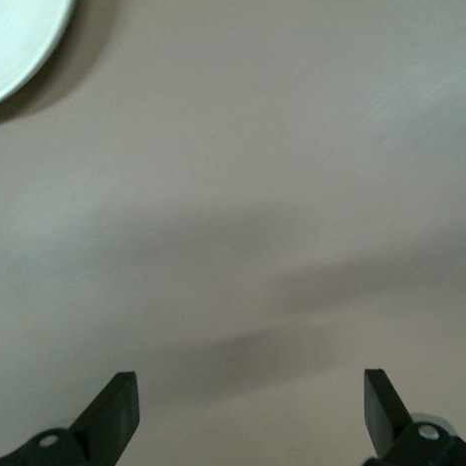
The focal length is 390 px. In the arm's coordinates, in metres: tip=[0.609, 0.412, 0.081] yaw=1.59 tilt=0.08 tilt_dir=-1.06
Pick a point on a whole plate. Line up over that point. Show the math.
Whole plate: at (8, 34)
Going straight down, the gripper lands at: (267, 310)
Gap right in the image ≈ -0.137 m
Gap up in the image ≈ 0.162 m
Image right, in the arm's axes = (cos(yaw), sin(yaw)) = (cos(1.59), sin(1.59)) = (-0.019, 1.000)
Image up, in the arm's axes = (-sin(yaw), cos(yaw)) = (-1.000, -0.019)
Move = gap right * image right + gap up * image up = -0.137 * (-0.019, 1.000) + 0.162 * (-1.000, -0.019) = (-0.159, -0.140) m
Target = tip + move = (0.609, 0.412) + (-0.159, -0.140) = (0.450, 0.272) m
Length of the move = sqrt((-0.159)^2 + (-0.140)^2) = 0.212 m
Lined up before the move (within 0.02 m)? 0.212 >= 0.02, so no
